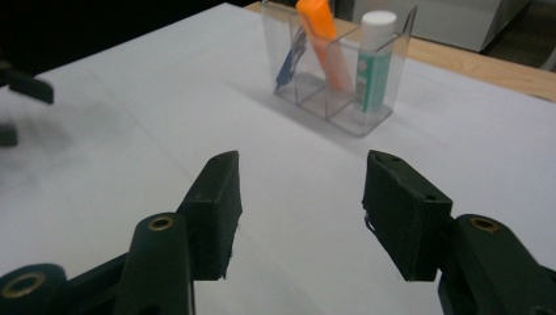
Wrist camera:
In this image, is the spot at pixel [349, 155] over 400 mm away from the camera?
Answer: No
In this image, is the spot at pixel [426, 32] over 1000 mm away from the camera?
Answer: Yes
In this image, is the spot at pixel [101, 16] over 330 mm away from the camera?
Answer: Yes
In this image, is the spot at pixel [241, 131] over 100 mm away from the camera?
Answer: Yes
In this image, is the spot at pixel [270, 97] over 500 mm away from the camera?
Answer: No
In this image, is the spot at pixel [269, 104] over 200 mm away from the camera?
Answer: Yes
